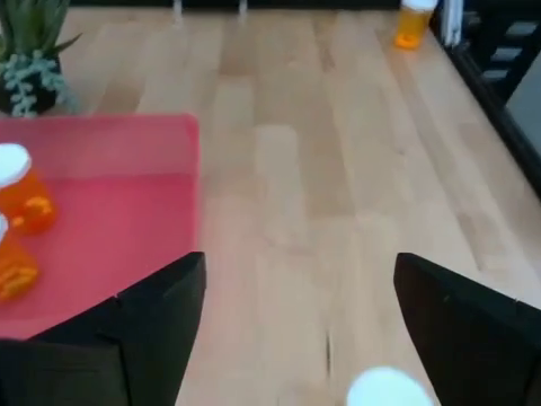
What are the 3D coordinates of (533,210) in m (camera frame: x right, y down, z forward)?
(0.255, 0.007, 0.360)

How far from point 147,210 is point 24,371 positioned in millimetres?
309

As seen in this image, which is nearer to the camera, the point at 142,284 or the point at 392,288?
the point at 142,284

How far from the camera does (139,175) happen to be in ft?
1.185

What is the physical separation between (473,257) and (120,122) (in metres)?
0.339

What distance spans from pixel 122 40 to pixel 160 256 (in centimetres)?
38.0

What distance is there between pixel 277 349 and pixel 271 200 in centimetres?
13.9

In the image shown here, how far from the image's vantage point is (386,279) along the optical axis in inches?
11.95

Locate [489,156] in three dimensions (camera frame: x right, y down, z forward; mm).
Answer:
(239, -51, 405)

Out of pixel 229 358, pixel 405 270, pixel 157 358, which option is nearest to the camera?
pixel 157 358

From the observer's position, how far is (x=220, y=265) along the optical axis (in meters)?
0.302

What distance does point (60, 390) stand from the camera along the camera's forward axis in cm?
4.4

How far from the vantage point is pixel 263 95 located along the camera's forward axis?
45.5cm

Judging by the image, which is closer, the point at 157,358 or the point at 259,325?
the point at 157,358

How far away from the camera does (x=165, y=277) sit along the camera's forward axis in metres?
0.085

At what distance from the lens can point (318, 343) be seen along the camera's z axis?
267mm

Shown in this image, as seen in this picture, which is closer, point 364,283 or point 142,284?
point 142,284

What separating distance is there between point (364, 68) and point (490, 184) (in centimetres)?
23.0

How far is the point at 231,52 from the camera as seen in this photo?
0.516 meters

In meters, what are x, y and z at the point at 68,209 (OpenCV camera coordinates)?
(-0.188, 0.006, 0.330)

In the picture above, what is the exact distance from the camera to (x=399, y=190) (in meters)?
0.367

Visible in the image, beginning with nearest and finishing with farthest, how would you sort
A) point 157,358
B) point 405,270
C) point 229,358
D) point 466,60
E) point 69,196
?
1. point 157,358
2. point 405,270
3. point 229,358
4. point 69,196
5. point 466,60

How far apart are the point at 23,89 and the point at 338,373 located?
0.396 m
